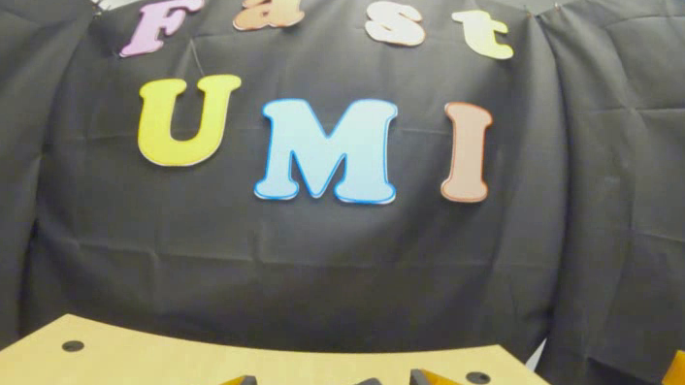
(1) Give the depth of the surface at (337, 280) relative to the camera. Answer in a sentence.
Solution: I'd estimate 843mm.
(2) Give the depth of the surface at (246, 272) relative to the camera. Answer in a sentence.
Solution: I'd estimate 819mm.
(3) Give the depth of the surface at (136, 261) relative to the camera. Answer in a sentence.
Solution: I'd estimate 780mm.
(4) Give the depth of the surface at (324, 312) relative to the camera. Answer in a sentence.
Solution: I'd estimate 827mm.
